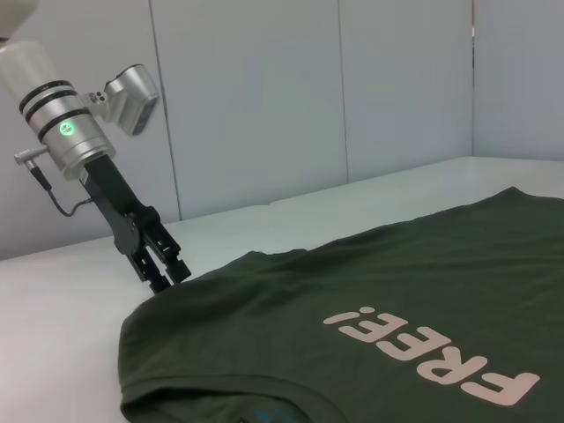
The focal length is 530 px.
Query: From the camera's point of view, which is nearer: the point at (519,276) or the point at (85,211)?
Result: point at (519,276)
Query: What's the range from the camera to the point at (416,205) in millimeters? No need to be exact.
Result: 878
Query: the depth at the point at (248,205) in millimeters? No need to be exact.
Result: 1027
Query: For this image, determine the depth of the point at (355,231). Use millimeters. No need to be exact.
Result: 759
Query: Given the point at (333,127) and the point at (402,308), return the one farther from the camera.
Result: point at (333,127)
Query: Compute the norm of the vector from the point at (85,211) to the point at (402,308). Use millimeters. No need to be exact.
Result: 583
